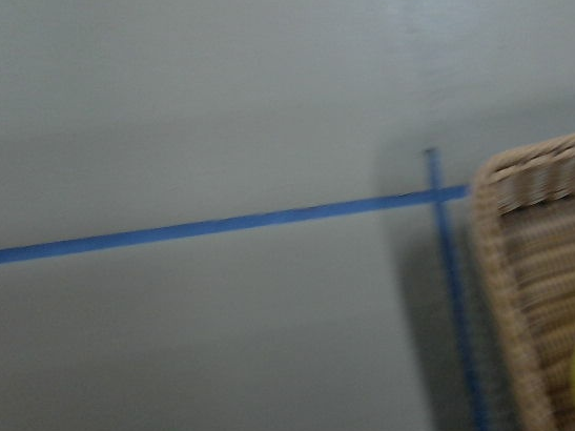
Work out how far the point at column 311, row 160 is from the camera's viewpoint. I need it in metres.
0.364 m
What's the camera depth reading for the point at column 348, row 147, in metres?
0.367 m
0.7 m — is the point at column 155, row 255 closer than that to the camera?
Yes
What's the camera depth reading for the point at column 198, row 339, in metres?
0.348 m
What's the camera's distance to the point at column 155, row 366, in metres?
0.344 m
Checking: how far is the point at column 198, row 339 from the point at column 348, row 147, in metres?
0.178 m
